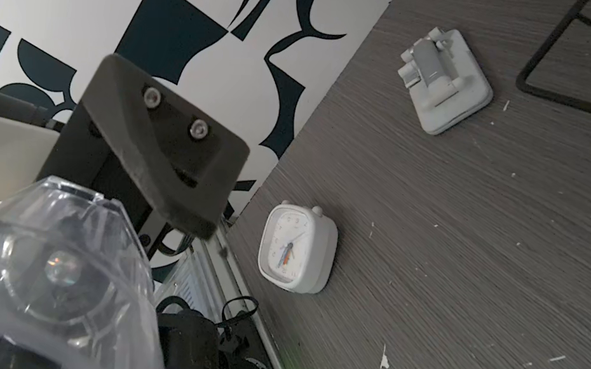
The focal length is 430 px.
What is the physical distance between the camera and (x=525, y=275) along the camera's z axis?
0.399 m

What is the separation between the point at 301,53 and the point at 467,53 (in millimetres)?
265

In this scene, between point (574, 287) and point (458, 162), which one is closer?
point (574, 287)

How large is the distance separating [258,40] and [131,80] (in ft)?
1.846

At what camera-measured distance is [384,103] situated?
0.578 meters

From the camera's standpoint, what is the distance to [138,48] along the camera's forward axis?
0.585 m

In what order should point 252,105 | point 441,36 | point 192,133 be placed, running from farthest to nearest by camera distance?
point 252,105 → point 441,36 → point 192,133

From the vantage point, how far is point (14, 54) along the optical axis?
507 millimetres

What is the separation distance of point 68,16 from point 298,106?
1.296ft

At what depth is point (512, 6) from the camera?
1.661ft

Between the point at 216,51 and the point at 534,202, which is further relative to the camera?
the point at 216,51

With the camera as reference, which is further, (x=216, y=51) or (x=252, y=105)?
(x=252, y=105)

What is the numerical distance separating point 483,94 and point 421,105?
2.25 inches

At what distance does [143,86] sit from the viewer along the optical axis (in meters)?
0.133

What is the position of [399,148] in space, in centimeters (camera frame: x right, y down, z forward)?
(10.5, -3.9, 53.2)

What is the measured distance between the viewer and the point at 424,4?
59.5cm

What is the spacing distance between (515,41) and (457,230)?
0.600 feet

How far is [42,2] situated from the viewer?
1.633 ft

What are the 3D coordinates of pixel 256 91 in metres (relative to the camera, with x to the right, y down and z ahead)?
(-0.068, -0.142, 0.703)

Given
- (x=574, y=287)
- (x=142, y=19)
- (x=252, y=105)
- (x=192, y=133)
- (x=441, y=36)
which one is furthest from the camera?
(x=252, y=105)

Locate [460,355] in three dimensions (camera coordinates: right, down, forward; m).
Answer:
(0.121, 0.126, 0.406)

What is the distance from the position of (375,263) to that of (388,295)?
0.035 meters

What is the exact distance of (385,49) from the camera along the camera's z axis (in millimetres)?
615
